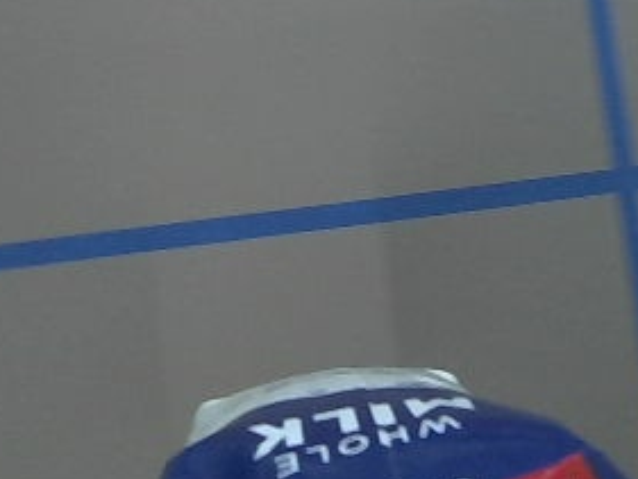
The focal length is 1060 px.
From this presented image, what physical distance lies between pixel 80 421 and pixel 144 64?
0.453 feet

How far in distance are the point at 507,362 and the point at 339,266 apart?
7.7cm

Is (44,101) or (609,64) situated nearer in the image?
(44,101)

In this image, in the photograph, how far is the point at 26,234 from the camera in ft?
1.323

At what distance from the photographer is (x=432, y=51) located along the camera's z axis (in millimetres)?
433

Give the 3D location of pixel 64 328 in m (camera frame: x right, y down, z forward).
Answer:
(-0.095, 0.033, 0.403)

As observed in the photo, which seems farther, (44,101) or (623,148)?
(623,148)

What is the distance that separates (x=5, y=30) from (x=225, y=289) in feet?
0.435

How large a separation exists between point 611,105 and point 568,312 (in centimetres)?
8.9

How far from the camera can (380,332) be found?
1.378 feet

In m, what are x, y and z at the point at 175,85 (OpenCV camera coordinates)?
(-0.057, -0.061, 0.416)

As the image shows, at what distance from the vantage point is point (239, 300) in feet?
1.355

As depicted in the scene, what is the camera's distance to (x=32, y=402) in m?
0.399

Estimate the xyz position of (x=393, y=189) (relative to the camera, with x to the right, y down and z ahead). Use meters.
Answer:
(0.030, -0.020, 0.426)

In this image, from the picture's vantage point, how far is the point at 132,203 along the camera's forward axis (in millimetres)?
410

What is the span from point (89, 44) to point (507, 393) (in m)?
0.215

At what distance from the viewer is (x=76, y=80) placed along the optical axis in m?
0.411

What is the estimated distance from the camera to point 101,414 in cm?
40.2

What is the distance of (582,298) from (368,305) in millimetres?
88

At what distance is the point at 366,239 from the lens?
42.2cm
